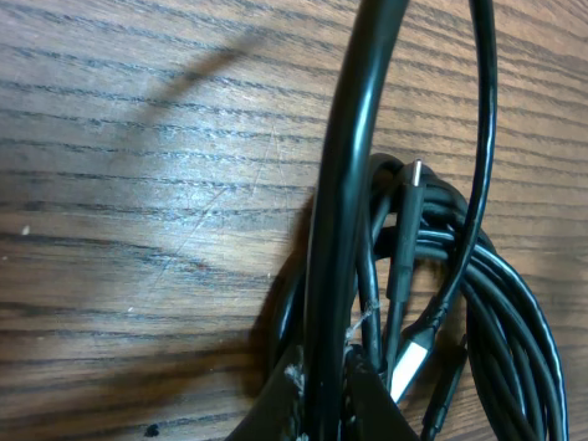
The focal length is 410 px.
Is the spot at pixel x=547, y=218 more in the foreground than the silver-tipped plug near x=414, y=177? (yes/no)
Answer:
No.
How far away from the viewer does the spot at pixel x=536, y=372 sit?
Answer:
Approximately 12.3 cm.
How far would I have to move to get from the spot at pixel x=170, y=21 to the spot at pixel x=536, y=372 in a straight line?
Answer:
Approximately 14.7 cm.
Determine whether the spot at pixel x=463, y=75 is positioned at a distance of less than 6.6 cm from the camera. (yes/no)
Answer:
No.
